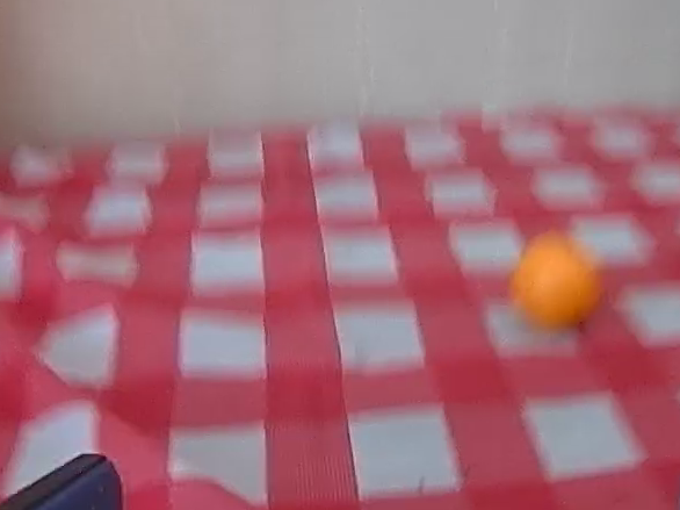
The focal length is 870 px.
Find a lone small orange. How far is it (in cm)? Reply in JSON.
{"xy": [555, 280], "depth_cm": 30.7}
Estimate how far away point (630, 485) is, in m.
0.239
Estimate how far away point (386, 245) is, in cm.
37.0
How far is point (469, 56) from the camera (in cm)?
51.4
